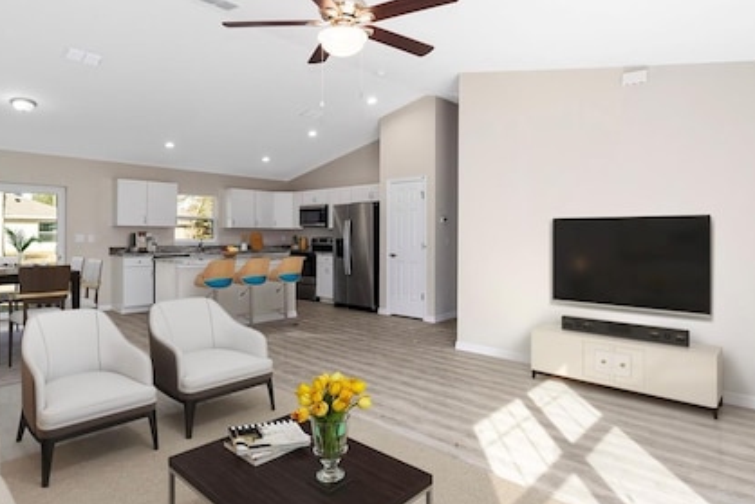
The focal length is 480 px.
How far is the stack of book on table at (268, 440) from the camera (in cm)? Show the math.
Endpoints: (228, 449), (309, 433)
Actual span ≈ 37.5 cm
Apparent span = √((309 - 228)² + (449 - 433)²) = 83 px
Distance = focal length · actual span / apparent span = 480 · 37.5 / 83 = 216.9 cm
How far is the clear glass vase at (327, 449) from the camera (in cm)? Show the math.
Endpoints: (329, 416), (331, 485)
Actual span ≈ 27.1 cm
Apparent span = √((331 - 329)² + (485 - 416)²) = 69 px
Distance = focal length · actual span / apparent span = 480 · 27.1 / 69 = 188.5 cm
